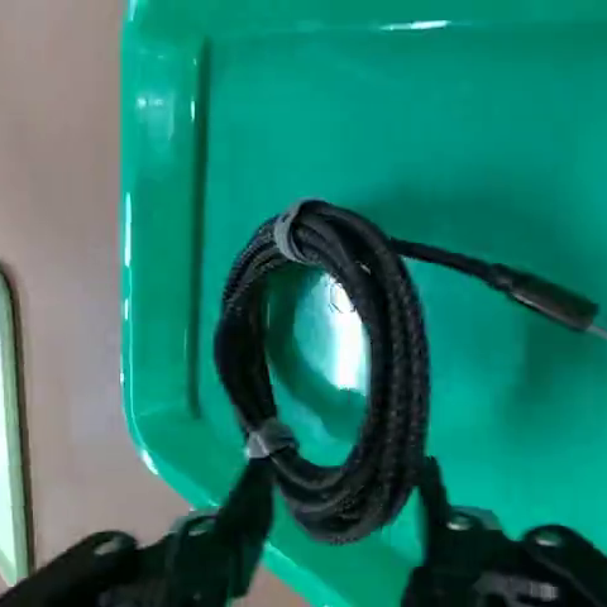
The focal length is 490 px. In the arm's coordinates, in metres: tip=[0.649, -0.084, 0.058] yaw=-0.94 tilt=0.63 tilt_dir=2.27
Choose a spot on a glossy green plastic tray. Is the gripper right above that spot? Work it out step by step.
Glossy green plastic tray: at (154, 254)
Spot straight below the gripper: (345, 477)
Offset right in the picture ≈ -0.160 m
Offset up in the picture ≈ 0.065 m
Picture right, in the arm's axes = (cos(yaw), sin(yaw)) = (cos(-0.94), sin(-0.94)) = (0.590, -0.808)
Picture up, in the arm's axes = (-sin(yaw), cos(yaw)) = (0.808, 0.590)
Move = offset right × picture right + offset up × picture up = -0.160 × (0.590, -0.808) + 0.065 × (0.808, 0.590) = (-0.042, 0.168) m
Goal = tip + move = (0.649, -0.084) + (-0.042, 0.168) = (0.607, 0.084) m
Distance to move = √((-0.042)² + 0.168²) = 0.173 m
Lined up (within 0.02 m)? 0.173 ≥ 0.02, so no
